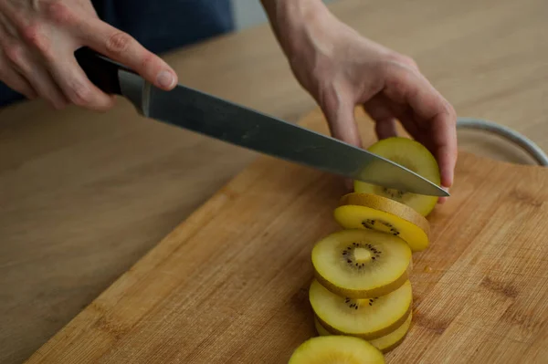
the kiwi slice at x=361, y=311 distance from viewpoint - 52.4 centimetres.
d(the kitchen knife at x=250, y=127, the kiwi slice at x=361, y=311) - 13.4 centimetres.
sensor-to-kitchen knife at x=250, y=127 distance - 59.1 centimetres.
